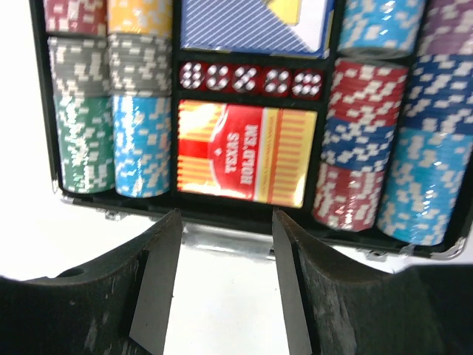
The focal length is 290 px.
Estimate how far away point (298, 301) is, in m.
0.090
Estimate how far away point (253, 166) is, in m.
0.200
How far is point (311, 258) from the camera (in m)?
0.085
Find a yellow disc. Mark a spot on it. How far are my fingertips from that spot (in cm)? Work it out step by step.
Where the fingertips would meet: pixel (226, 217), depth ≈ 14.9 cm
Yellow disc: pixel (130, 16), depth ≈ 16.9 cm
Forward = object depth - fingertip depth = 16.9 - 14.9 = 2.0 cm
Right of the fingertips ≈ -5.7 cm
Down from the fingertips ≈ -11.5 cm
Total distance = sqrt(forward^2 + right^2 + down^2) = sqrt(2.0^2 + (-5.7)^2 + (-11.5)^2) = 13.0 cm
